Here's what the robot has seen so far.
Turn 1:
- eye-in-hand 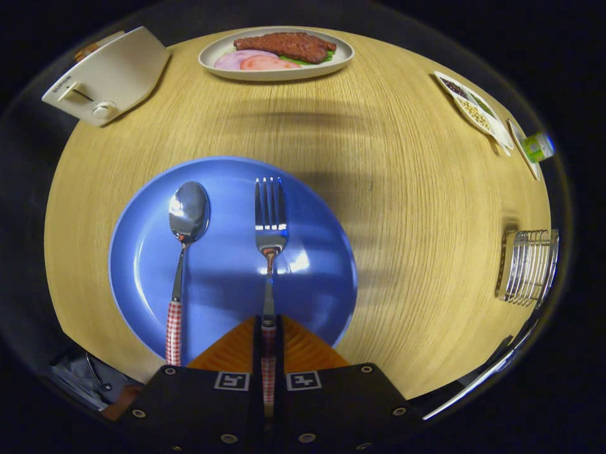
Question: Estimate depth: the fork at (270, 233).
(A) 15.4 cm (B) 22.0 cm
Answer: (A) 15.4 cm

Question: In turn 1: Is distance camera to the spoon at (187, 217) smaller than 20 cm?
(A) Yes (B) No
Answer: (A) Yes

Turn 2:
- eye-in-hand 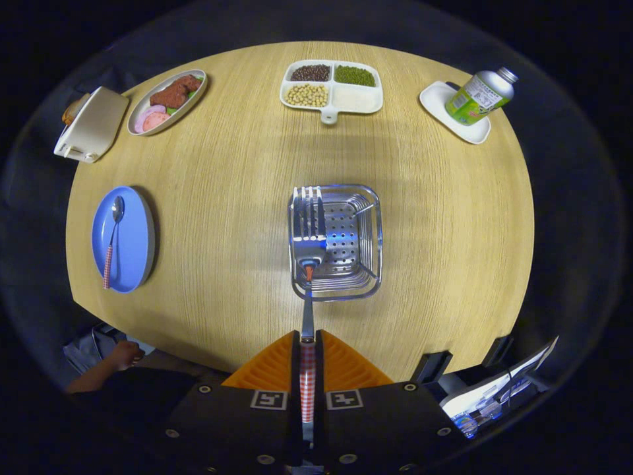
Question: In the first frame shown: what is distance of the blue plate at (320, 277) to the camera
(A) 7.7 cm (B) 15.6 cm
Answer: (B) 15.6 cm

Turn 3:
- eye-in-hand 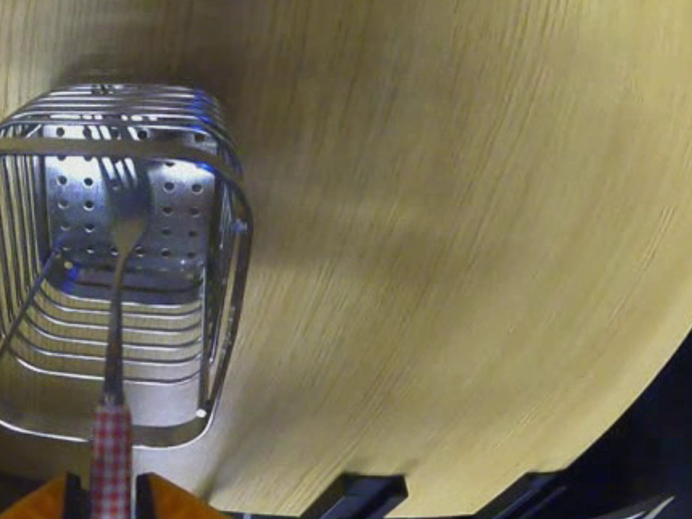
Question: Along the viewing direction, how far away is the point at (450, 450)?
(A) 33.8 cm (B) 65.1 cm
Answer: (A) 33.8 cm

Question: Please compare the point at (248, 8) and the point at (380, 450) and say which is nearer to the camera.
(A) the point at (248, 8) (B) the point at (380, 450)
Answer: (A) the point at (248, 8)

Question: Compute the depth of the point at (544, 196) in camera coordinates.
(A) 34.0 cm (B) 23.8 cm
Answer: (B) 23.8 cm

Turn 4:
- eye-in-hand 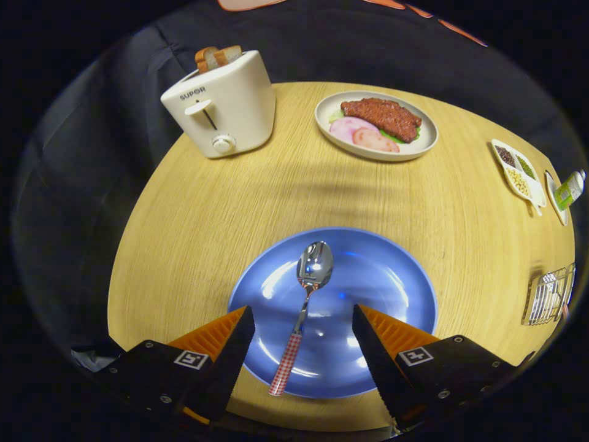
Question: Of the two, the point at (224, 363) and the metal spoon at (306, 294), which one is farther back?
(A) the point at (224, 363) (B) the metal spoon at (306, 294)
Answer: (B) the metal spoon at (306, 294)

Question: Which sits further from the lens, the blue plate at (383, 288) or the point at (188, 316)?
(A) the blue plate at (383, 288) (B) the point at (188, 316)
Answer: (B) the point at (188, 316)

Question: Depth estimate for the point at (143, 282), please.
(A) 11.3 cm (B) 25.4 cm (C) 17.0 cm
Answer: (B) 25.4 cm

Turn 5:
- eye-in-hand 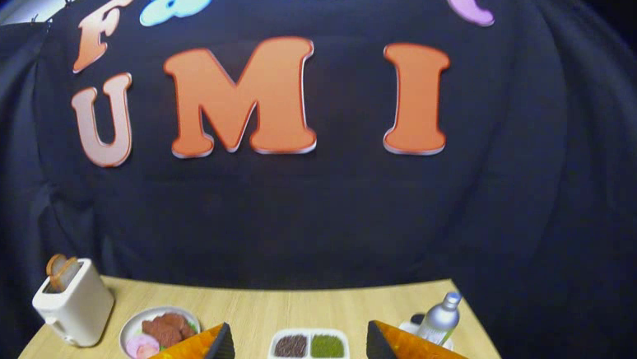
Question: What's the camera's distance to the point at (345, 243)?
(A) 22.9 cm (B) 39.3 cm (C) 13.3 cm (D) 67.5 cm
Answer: (D) 67.5 cm

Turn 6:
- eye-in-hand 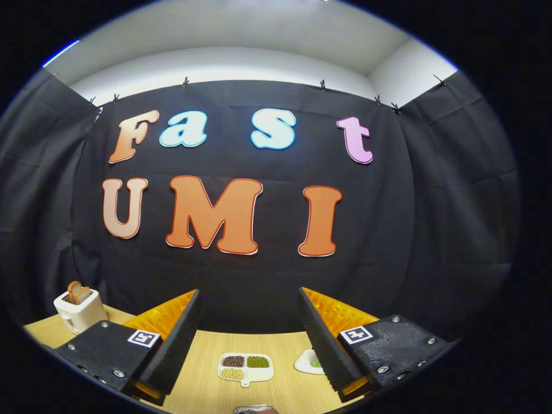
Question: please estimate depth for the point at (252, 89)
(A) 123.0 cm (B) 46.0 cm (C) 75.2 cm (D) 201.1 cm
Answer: (C) 75.2 cm

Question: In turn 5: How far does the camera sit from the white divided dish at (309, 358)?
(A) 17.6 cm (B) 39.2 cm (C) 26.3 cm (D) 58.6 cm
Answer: (B) 39.2 cm

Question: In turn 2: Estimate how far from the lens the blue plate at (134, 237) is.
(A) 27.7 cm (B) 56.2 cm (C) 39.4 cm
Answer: (A) 27.7 cm

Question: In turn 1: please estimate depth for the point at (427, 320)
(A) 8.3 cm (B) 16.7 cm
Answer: (B) 16.7 cm

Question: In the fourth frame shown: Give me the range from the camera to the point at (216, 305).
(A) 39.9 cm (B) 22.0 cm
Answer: (B) 22.0 cm

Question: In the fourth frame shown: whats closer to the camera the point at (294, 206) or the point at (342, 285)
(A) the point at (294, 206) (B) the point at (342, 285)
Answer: (B) the point at (342, 285)

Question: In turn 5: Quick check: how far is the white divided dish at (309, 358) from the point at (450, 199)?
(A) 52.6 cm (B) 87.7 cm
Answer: (A) 52.6 cm

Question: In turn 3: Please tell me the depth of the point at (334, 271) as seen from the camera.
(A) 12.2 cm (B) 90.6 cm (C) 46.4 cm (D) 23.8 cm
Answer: (D) 23.8 cm

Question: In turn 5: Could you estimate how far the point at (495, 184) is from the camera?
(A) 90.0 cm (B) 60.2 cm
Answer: (B) 60.2 cm

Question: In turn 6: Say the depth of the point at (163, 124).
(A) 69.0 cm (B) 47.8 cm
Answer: (A) 69.0 cm

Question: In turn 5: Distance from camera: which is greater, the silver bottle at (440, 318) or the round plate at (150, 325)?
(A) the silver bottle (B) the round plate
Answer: (B) the round plate

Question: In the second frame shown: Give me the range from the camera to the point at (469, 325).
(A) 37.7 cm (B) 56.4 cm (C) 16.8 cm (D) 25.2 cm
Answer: (D) 25.2 cm

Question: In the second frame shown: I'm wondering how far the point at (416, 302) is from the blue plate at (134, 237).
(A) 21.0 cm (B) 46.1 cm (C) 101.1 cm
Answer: (B) 46.1 cm

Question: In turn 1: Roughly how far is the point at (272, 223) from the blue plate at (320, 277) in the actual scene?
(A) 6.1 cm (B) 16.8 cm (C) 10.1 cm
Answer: (A) 6.1 cm

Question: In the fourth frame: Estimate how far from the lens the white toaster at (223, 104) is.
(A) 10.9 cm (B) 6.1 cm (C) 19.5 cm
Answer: (C) 19.5 cm

